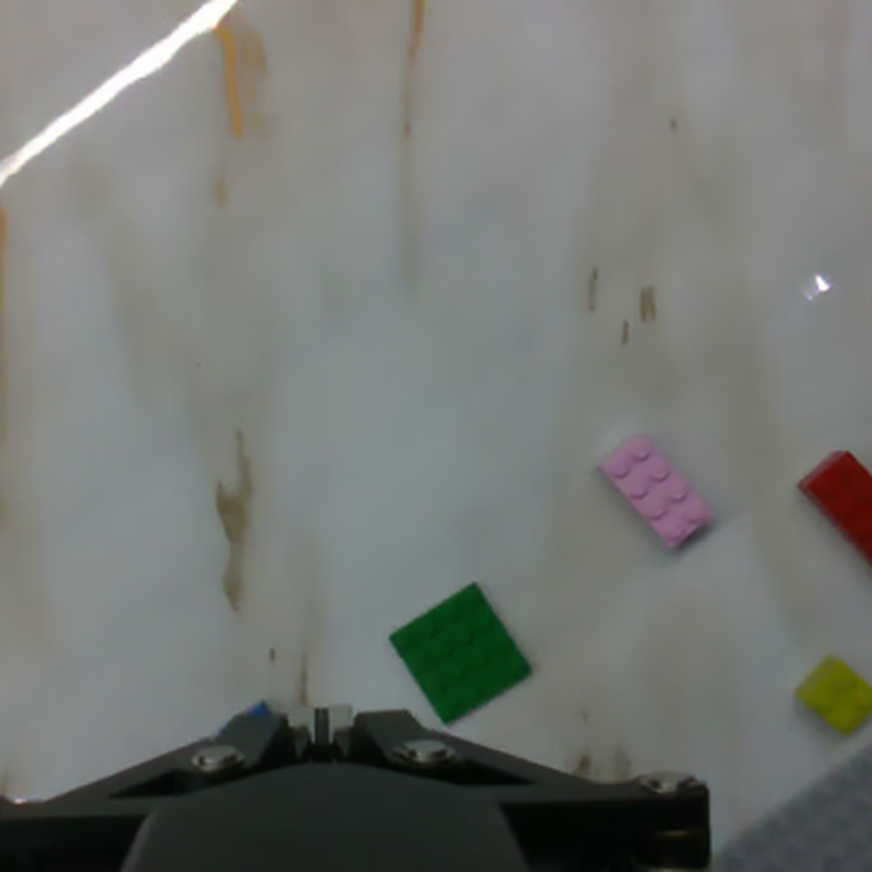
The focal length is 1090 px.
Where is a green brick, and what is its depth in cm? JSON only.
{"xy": [456, 645], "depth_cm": 33.8}
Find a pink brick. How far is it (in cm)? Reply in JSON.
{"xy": [638, 468], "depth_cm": 32.9}
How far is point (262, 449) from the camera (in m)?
0.348
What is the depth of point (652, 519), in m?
0.327
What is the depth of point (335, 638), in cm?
34.4
